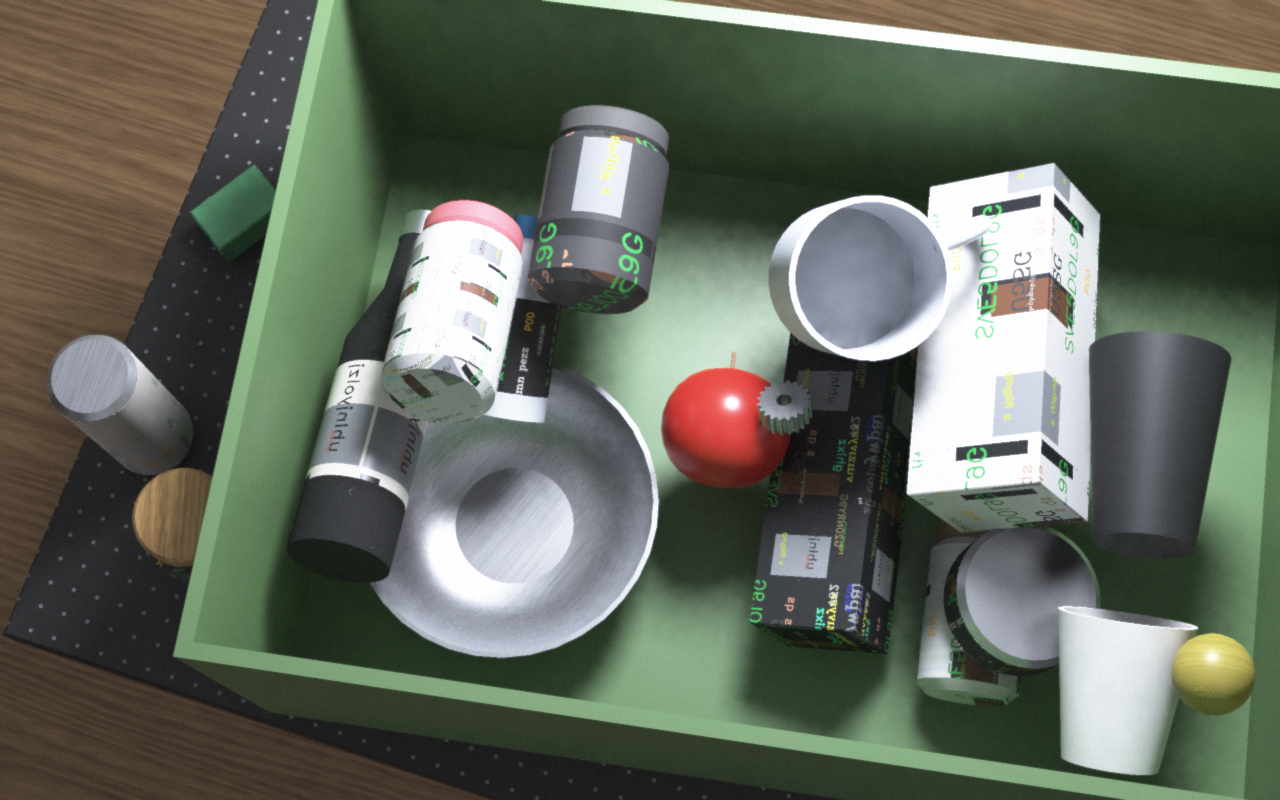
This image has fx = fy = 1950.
Roughly how far is the bottle at [361, 449] from the jar at [600, 211] in the actual scene? Measure in inches.
About 8 inches.

Find the distance between pixel [512, 74] and the camera. Measure in inches.
About 47 inches.

Which lies at a shorter distance from the camera: pixel [987, 22] or the box at [838, 505]?
The box at [838, 505].

Depth reading at the jar at [600, 211]? Measure in inches.
About 43 inches.

dist the box at [838, 505] to the mug at [866, 276]? Measure in inches.
About 5 inches.

